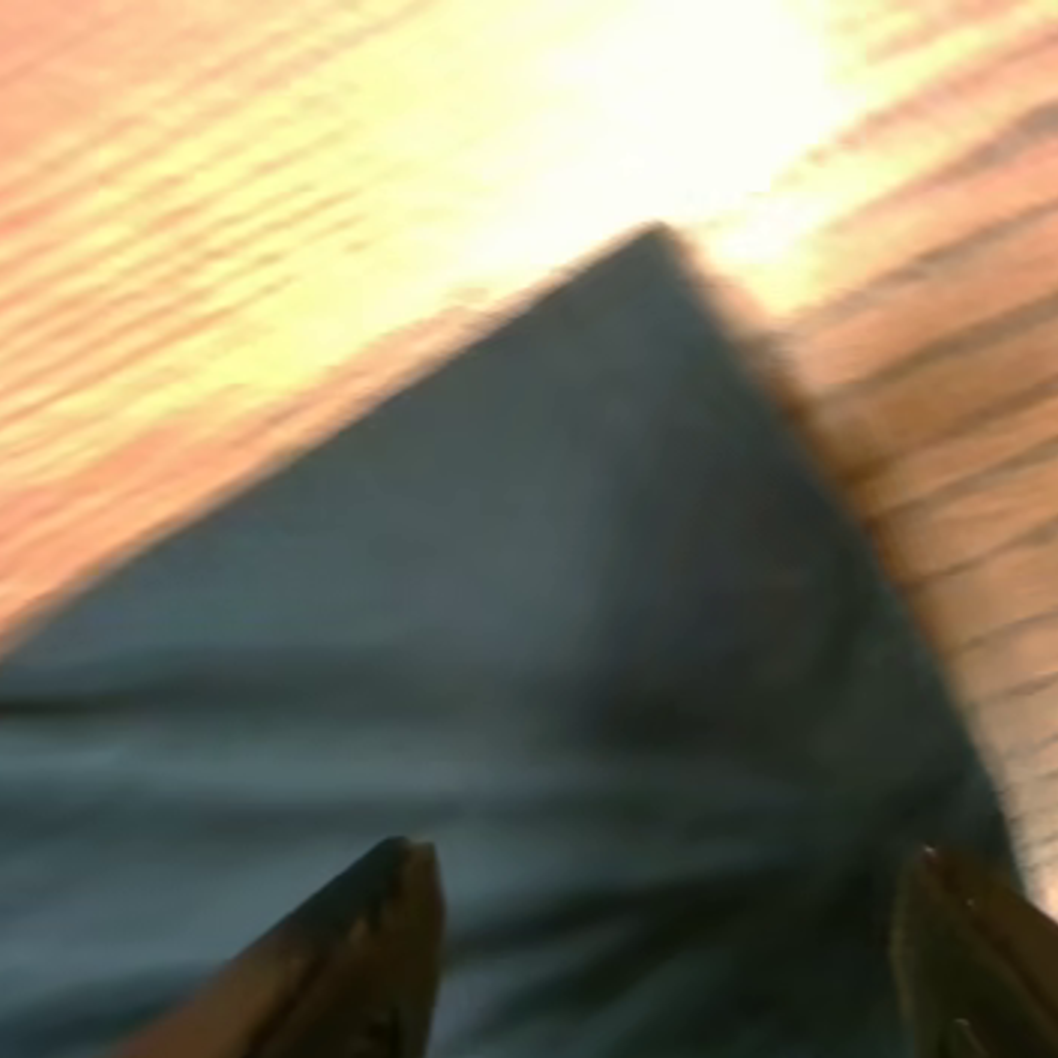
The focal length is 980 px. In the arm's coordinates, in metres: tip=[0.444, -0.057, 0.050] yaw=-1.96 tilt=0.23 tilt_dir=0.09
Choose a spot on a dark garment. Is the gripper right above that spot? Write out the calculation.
Dark garment: at (526, 642)
Going straight down, the gripper lands at: (706, 682)
Gap right in the picture ~ -0.029 m
Gap up in the picture ~ 0.004 m
Picture right, in the arm's axes = (cos(yaw), sin(yaw)) = (cos(-1.96), sin(-1.96)) = (-0.379, -0.925)
Picture up, in the arm's axes = (-sin(yaw), cos(yaw)) = (0.925, -0.379)
Move = gap right * picture right + gap up * picture up = -0.029 * (-0.379, -0.925) + 0.004 * (0.925, -0.379) = (0.015, 0.025) m
Goal = tip + move = (0.444, -0.057) + (0.015, 0.025) = (0.459, -0.032) m
Distance to move = sqrt(0.015**2 + 0.025**2) = 0.029 m
Lined up (within 0.02 m)? 0.029 >= 0.02, so no
